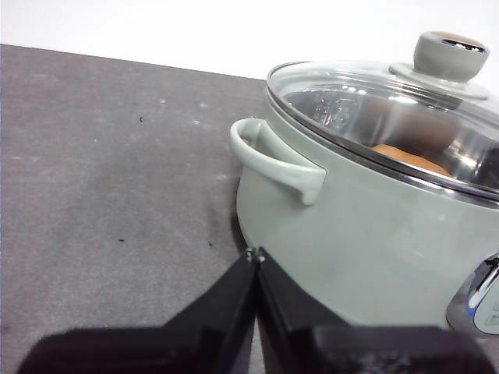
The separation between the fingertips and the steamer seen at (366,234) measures 8 cm.
